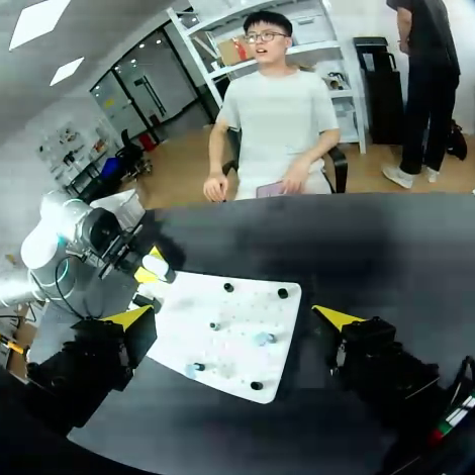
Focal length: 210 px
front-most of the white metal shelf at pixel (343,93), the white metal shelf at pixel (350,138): white metal shelf at pixel (343,93)
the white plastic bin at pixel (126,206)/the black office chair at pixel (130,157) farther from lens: black office chair
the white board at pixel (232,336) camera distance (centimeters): 25.5
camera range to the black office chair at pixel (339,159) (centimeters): 72.6
